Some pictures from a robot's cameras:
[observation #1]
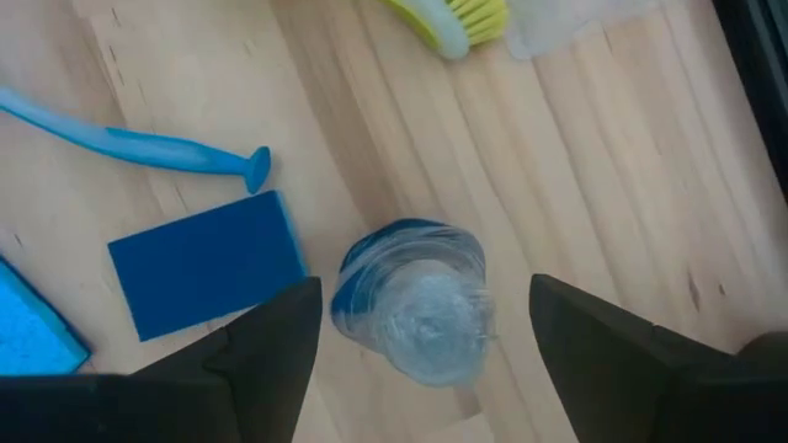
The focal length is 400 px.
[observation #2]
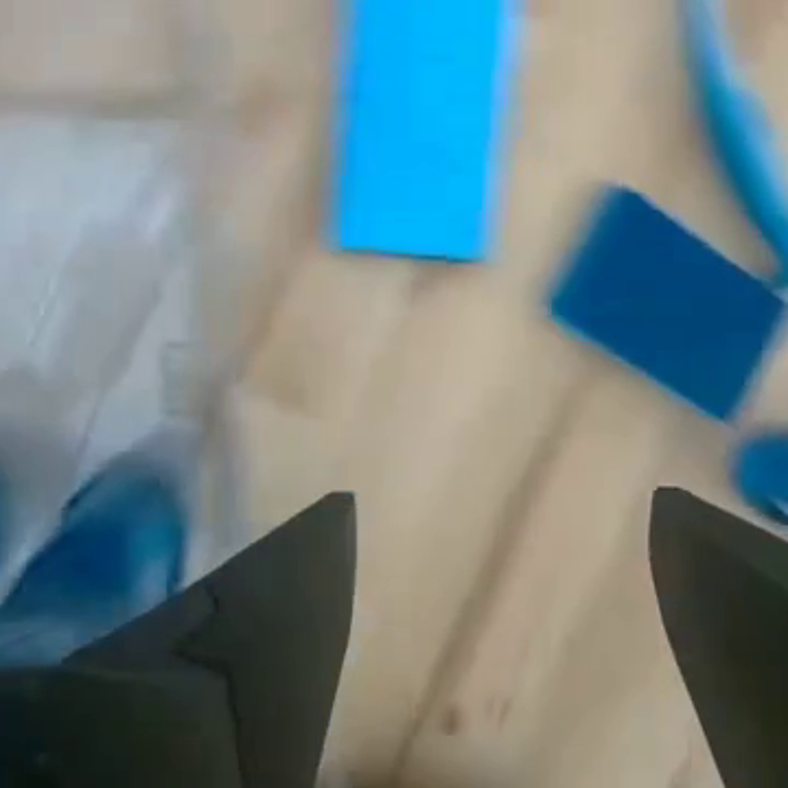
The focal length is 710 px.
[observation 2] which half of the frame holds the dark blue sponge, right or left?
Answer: Right.
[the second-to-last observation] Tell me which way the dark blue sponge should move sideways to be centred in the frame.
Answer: Right.
